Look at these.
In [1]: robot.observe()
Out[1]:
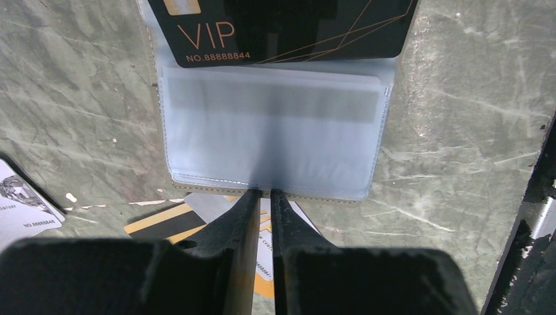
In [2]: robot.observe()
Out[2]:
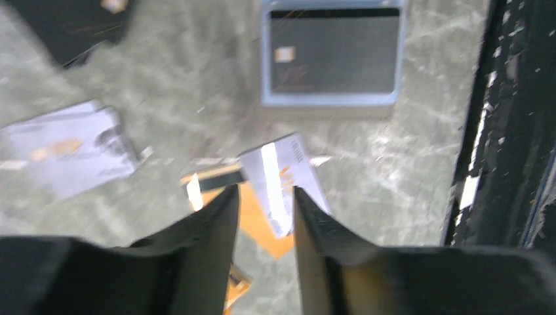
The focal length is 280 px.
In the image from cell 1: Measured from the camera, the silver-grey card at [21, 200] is 0.174 m away.
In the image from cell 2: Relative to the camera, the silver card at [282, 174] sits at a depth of 0.236 m.
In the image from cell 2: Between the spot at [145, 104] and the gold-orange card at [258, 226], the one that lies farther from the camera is the gold-orange card at [258, 226].
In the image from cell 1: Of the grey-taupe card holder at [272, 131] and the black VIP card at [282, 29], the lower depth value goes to the black VIP card.
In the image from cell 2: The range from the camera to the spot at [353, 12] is 0.182 m.
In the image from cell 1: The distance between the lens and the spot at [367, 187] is 0.131 m.
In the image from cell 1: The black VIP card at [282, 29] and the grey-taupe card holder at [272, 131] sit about 0.040 m from each other.
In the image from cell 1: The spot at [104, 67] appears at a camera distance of 0.126 m.
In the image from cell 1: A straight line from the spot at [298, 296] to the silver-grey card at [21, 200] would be 0.216 m long.
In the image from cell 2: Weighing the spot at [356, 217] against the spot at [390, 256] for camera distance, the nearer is the spot at [390, 256].
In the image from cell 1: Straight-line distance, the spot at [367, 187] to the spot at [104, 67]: 0.131 m.
